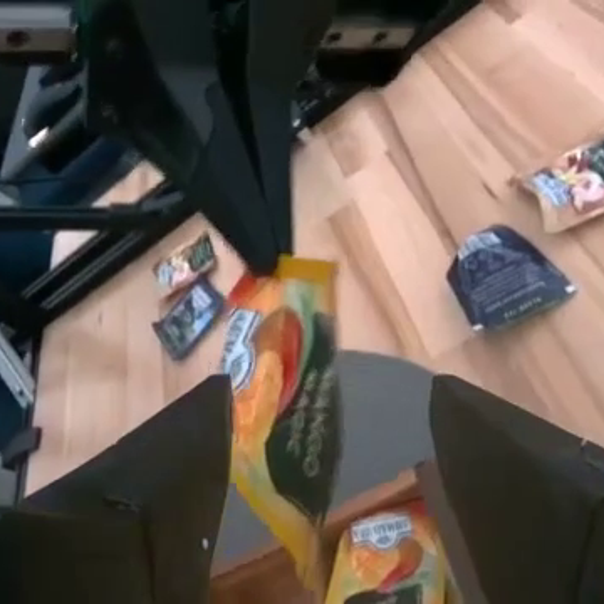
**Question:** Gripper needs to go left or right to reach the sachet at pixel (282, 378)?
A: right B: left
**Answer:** B

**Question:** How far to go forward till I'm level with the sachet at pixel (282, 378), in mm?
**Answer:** 19 mm

